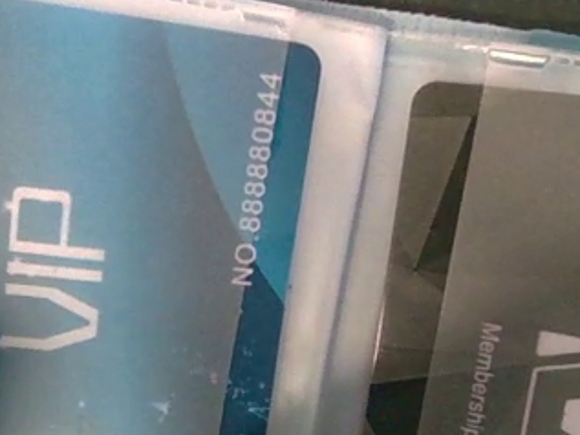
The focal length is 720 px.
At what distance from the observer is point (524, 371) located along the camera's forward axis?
8.6 cm

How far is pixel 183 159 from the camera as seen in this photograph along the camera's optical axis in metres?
0.086

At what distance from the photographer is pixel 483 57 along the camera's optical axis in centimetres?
8.8

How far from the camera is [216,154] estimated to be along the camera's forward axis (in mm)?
87

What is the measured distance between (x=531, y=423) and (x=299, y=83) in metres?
0.049

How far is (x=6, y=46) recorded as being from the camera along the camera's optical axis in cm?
8.5

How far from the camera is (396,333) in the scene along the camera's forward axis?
90mm

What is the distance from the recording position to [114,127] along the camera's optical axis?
86mm

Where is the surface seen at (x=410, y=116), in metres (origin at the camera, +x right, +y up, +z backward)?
(0.015, 0.012, -0.088)

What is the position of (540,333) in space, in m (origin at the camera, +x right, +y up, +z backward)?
(0.030, -0.014, -0.085)

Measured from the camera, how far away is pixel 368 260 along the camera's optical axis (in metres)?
0.089

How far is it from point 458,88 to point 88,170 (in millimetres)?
46

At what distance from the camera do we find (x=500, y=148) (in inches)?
3.37

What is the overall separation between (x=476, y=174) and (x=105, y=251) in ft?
0.150

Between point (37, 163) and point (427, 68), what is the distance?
0.159ft

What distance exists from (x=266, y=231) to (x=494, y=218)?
2.7 cm

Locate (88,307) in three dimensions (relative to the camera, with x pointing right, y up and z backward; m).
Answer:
(-0.025, -0.011, -0.088)

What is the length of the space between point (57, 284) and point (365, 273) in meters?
0.038
